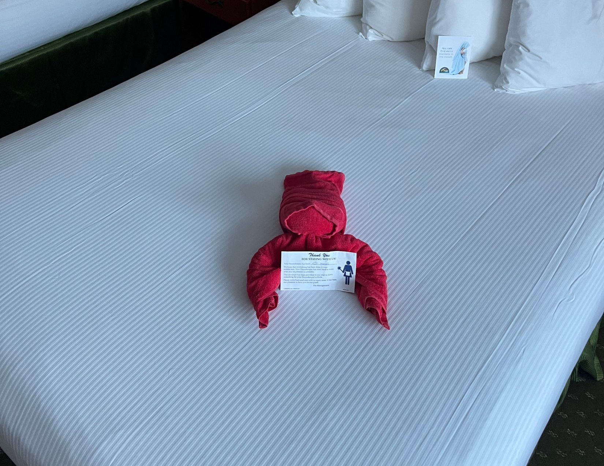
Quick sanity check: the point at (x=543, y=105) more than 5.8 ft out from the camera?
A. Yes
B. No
A
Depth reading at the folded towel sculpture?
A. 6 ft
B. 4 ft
A
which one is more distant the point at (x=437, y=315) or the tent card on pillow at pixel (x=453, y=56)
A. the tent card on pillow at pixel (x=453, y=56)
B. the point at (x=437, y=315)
A
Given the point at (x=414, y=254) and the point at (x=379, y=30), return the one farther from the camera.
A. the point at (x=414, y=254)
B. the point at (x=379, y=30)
B
